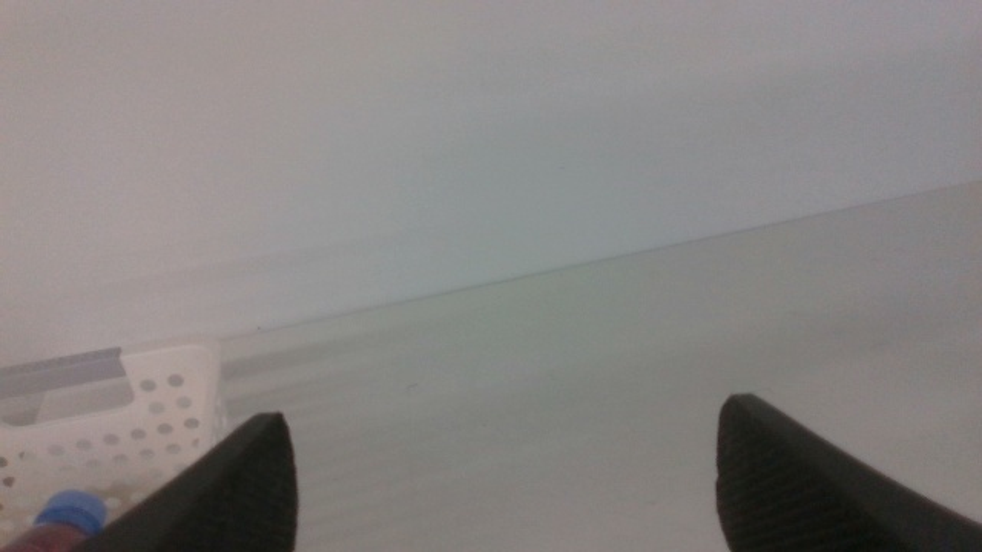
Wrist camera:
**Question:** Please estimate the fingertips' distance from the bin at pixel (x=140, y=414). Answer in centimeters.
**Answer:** 36.8 centimeters.

